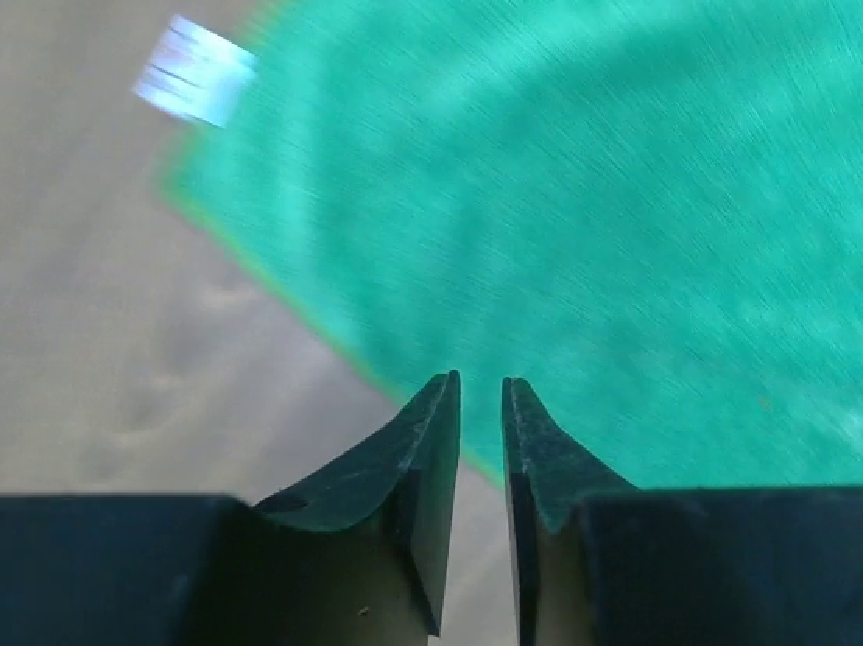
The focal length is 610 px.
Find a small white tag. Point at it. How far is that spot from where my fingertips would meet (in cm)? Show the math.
Where the fingertips would meet: at (479, 386), depth ≈ 14.9 cm
Small white tag: at (197, 72), depth ≈ 18.1 cm
Ahead = object depth − fingertip depth = 18.1 − 14.9 = 3.2 cm
Right of the fingertips ≈ -8.6 cm
Down from the fingertips ≈ -9.1 cm
Total distance = √(ahead² + right² + down²) = √(3.2² + (-8.6)² + (-9.1)²) = 12.9 cm
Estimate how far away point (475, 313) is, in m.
0.196
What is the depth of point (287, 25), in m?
0.178
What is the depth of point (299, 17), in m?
0.177
